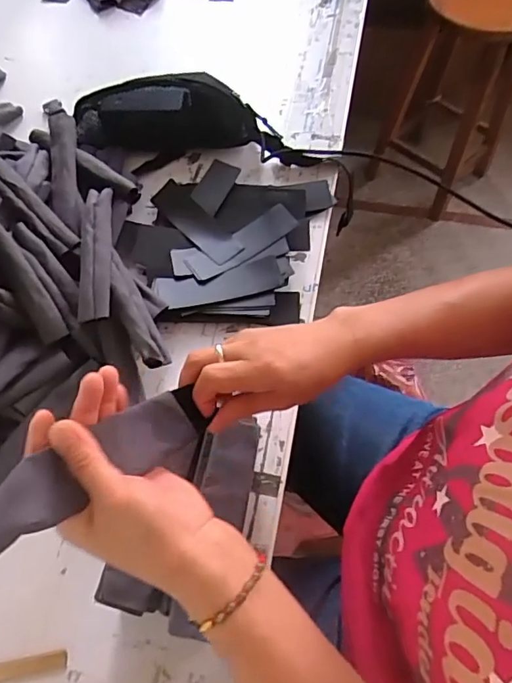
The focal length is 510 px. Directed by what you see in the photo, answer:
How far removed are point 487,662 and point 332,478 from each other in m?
0.39

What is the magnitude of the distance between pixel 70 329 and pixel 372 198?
4.590 ft

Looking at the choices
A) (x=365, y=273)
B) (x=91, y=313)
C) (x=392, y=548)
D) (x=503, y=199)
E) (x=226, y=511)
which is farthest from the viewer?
(x=503, y=199)

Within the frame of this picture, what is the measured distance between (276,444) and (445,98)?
4.740 feet

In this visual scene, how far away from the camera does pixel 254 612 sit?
31.9 cm

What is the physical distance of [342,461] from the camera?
25.16 inches

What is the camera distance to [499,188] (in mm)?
1699

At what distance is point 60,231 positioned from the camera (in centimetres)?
59.9

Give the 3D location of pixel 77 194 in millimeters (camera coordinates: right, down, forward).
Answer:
(-235, -193, 652)

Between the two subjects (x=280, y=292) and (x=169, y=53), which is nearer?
(x=280, y=292)

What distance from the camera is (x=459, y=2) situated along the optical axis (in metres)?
1.15

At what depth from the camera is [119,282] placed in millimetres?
594

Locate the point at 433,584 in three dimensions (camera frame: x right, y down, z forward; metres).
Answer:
(0.104, 0.141, 0.308)

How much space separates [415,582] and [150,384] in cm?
36.4

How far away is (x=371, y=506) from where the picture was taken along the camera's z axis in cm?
46.3

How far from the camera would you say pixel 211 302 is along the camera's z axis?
61.8 cm

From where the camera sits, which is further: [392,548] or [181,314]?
[181,314]

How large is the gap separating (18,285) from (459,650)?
0.53 metres

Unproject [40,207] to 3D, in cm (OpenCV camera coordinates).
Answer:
(-25.9, -16.1, 59.5)

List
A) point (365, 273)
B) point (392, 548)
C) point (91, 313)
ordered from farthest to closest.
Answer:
point (365, 273) > point (91, 313) > point (392, 548)

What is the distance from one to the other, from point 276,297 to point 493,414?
1.106ft

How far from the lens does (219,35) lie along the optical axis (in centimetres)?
91.7
